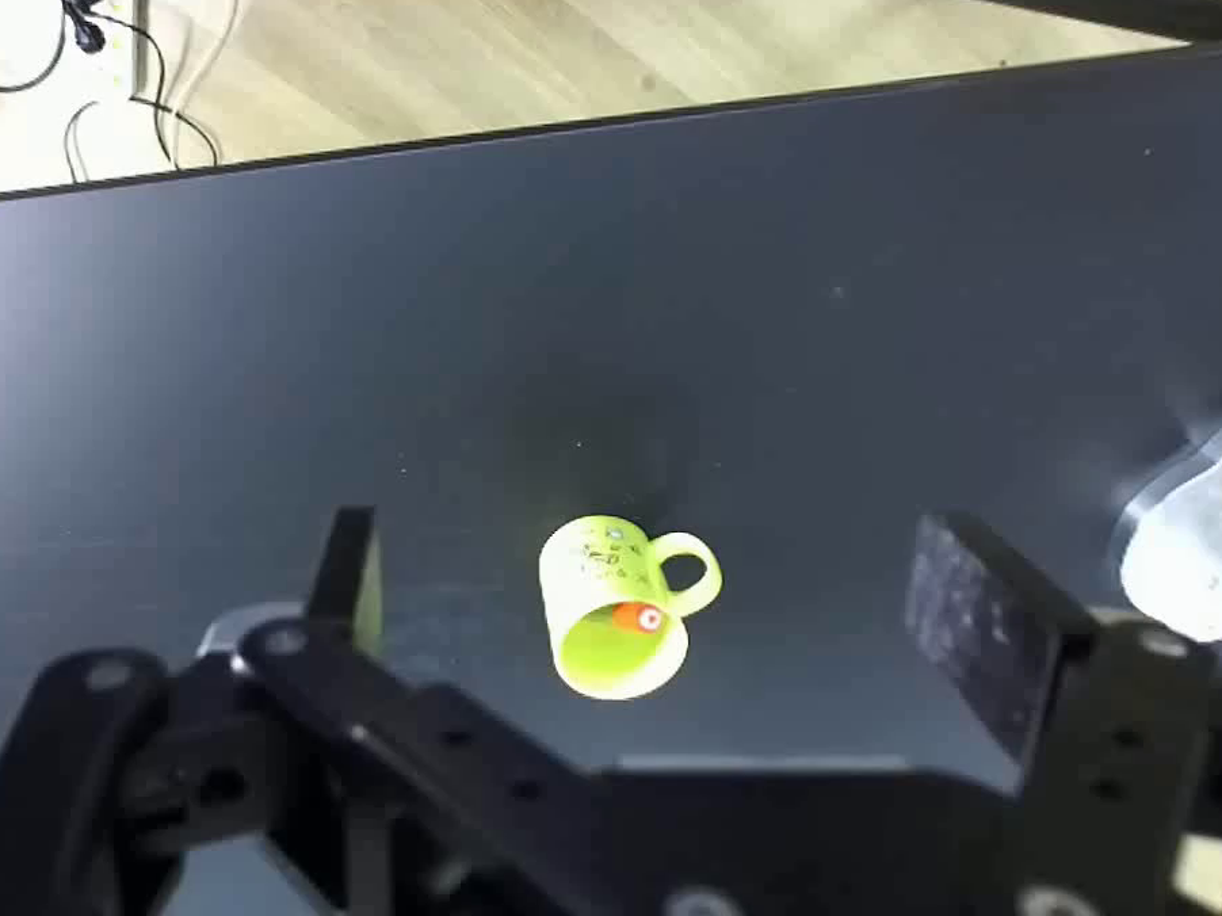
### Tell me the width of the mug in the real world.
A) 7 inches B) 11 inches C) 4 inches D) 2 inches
C)

